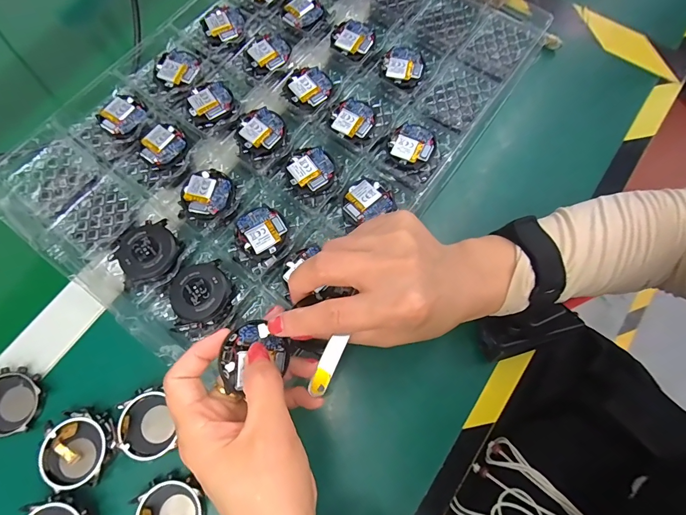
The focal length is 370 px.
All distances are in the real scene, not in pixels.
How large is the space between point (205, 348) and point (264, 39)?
0.978 ft

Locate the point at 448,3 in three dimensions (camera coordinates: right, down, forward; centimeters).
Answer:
(10.7, -25.6, 37.3)

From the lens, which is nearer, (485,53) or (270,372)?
(270,372)

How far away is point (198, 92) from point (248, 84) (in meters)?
0.045

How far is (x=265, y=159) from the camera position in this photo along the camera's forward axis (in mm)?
326

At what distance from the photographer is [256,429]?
182 millimetres

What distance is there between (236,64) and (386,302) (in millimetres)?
293

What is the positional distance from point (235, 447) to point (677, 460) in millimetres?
341

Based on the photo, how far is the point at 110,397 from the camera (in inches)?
11.29

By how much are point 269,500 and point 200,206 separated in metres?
0.220

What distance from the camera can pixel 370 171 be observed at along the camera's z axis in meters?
0.319

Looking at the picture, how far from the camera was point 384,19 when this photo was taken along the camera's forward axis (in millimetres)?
370

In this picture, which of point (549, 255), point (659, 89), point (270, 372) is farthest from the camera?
point (659, 89)

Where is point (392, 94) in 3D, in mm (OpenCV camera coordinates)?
(46, -152, 344)

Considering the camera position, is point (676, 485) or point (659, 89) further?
point (659, 89)

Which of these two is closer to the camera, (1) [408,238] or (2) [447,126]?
(1) [408,238]

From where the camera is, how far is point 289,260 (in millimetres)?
291

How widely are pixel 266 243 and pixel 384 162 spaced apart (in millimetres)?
122

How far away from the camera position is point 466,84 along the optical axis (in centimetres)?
34.5

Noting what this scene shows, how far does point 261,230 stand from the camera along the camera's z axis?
297mm

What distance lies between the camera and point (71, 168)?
1.059 ft

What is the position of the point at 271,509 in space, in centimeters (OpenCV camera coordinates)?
(-3.4, 11.9, 17.4)

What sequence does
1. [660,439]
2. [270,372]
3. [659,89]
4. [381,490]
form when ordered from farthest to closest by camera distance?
[659,89] → [660,439] → [381,490] → [270,372]
